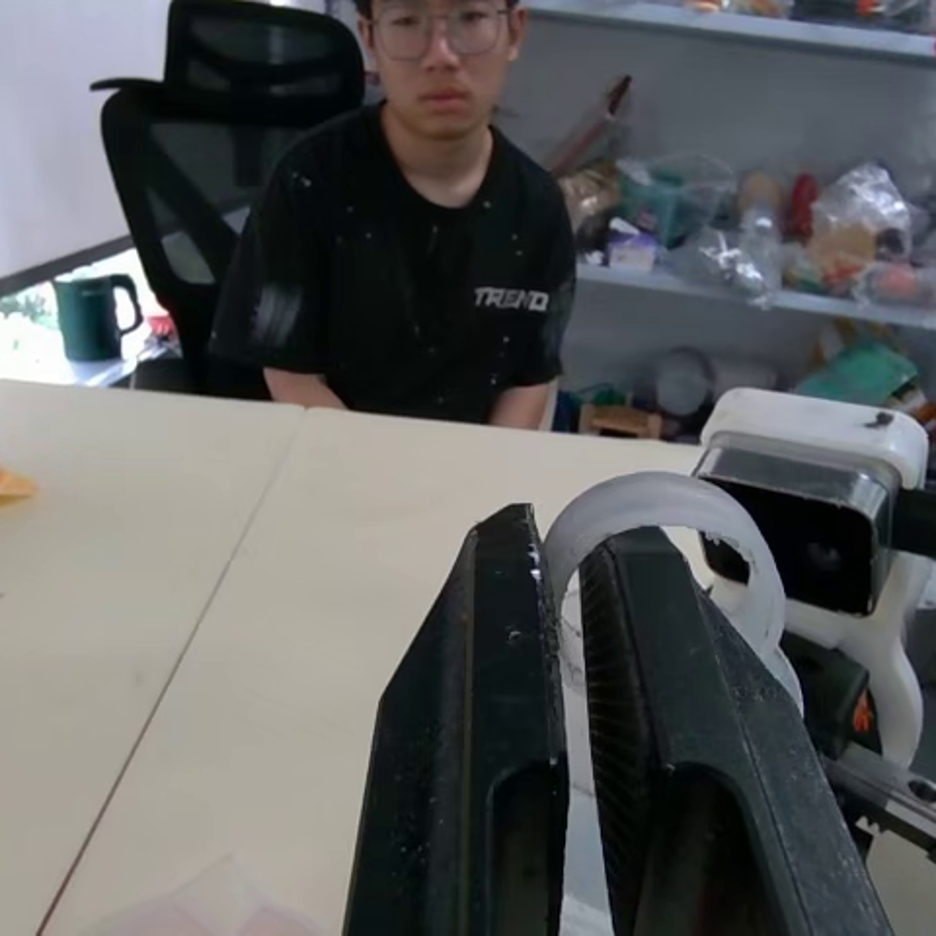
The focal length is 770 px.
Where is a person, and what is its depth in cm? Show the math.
Pixel: (424, 217)
Opposite edges: (264, 188), (568, 220)
Apparent size = sqrt((568 - 264)**2 + (220 - 188)**2) = 306 px
Actual size ~ 38.3 cm
Distance from the camera = focal length * actual size / apparent size = 770 * 38.3 / 306 = 96.4 cm
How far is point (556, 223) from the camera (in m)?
0.992
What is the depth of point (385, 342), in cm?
95.7
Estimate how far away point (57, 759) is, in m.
0.340
